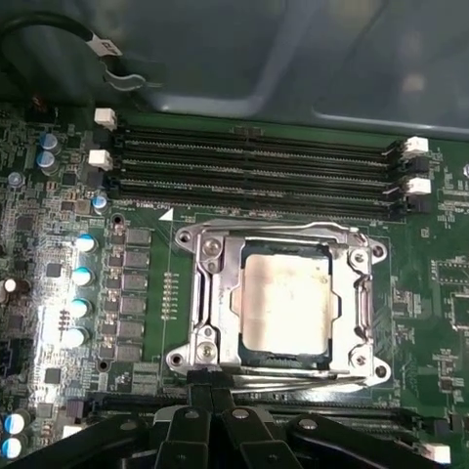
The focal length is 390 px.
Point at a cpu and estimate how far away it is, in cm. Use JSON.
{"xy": [285, 299], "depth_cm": 17.6}
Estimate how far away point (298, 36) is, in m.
0.14
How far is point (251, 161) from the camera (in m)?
0.19
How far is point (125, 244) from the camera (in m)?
0.18
